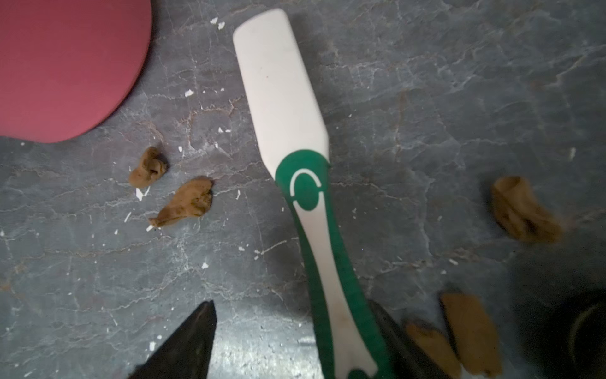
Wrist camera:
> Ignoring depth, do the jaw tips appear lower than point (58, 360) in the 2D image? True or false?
false
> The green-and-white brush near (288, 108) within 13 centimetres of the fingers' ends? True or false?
true
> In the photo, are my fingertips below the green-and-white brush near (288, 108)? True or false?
true
